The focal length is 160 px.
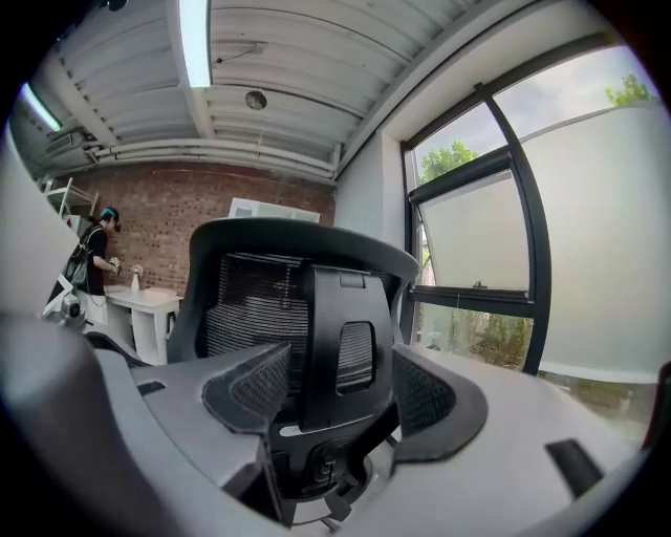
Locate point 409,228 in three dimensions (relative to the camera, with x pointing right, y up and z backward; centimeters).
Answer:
(63.5, 33.2, -130.1)

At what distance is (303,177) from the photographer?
2.18m

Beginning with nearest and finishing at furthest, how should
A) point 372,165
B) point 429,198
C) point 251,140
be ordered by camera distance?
point 429,198, point 372,165, point 251,140

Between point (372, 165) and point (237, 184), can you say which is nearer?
point (372, 165)

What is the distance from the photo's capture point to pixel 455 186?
3.061 feet

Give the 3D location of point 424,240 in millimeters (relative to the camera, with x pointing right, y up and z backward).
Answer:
(756, 219, -1268)

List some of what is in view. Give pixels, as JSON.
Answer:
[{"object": "hard black plastic headrest bracket", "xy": [344, 347]}]

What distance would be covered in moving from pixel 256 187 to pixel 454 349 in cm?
274.1

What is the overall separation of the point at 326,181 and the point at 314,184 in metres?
0.20

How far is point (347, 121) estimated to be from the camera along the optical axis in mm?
1512

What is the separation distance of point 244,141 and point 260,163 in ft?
1.37

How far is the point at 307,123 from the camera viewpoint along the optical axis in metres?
1.55

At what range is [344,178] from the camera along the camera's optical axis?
213.2 cm

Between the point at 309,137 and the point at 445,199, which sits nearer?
the point at 445,199

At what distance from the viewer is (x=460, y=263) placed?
37.36 inches

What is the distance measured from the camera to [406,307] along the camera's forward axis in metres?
1.24

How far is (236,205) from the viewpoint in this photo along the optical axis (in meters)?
1.54

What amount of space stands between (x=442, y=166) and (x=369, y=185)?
698mm
